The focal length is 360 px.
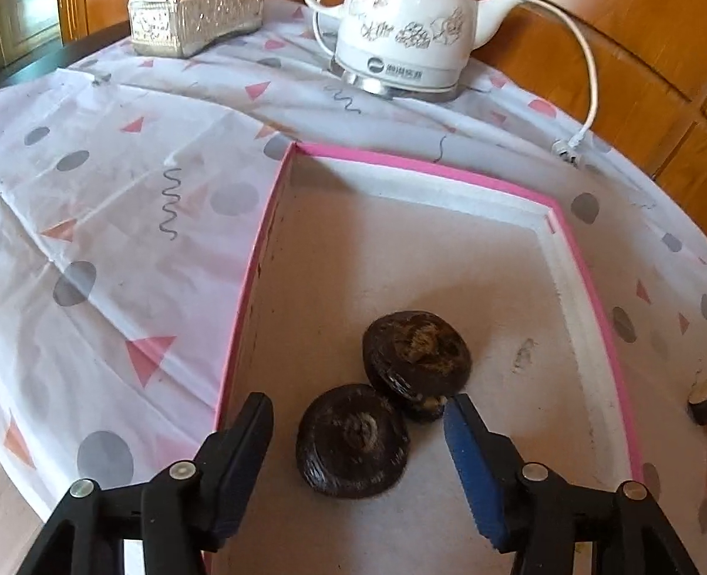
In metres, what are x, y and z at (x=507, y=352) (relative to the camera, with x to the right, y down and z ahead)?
(0.082, 0.034, 0.178)

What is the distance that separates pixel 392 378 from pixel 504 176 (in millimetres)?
220

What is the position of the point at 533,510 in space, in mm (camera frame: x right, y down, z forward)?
(39, 47, 59)

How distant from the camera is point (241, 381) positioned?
0.137m

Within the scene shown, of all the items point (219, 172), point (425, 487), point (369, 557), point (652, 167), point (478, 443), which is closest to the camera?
point (478, 443)

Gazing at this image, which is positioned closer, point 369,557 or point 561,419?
point 369,557

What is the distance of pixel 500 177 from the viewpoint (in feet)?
0.900

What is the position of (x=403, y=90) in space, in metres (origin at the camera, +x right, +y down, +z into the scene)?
(0.052, -0.207, 0.337)

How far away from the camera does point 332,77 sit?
34.4cm

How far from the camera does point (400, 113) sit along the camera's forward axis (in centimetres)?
30.2

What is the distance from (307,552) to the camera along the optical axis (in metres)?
0.109

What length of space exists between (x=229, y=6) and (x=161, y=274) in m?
0.416

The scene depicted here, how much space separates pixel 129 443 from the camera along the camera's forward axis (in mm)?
121

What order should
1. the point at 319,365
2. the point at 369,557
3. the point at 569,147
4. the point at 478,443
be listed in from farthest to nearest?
the point at 569,147 > the point at 319,365 > the point at 369,557 > the point at 478,443

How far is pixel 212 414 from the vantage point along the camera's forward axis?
13.6 cm

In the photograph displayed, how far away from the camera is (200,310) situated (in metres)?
0.164

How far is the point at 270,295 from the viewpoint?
172mm

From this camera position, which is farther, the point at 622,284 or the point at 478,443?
the point at 622,284

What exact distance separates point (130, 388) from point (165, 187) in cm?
13.8

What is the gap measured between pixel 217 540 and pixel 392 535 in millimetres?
87

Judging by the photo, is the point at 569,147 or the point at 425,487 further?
the point at 569,147

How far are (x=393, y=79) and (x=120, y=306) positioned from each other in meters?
0.323

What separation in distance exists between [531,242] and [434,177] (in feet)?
0.276
